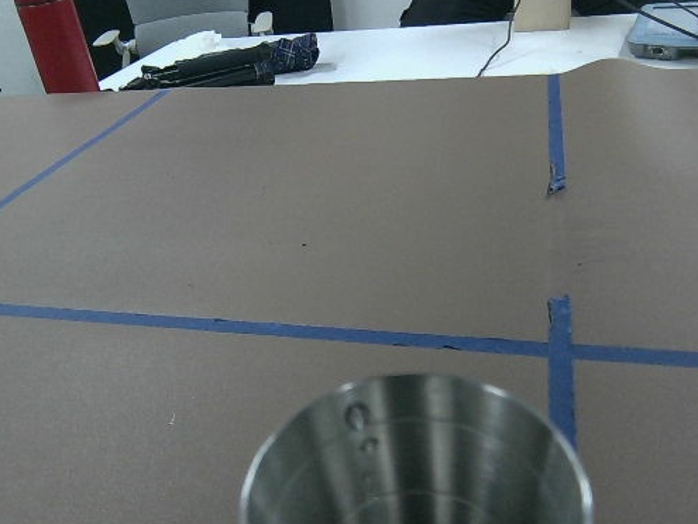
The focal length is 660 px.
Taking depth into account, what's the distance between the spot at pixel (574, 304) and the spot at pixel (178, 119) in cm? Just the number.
44.6
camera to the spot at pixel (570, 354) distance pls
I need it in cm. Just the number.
28.7
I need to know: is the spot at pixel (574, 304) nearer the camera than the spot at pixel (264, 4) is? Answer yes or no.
Yes
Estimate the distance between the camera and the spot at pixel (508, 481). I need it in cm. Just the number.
12.2
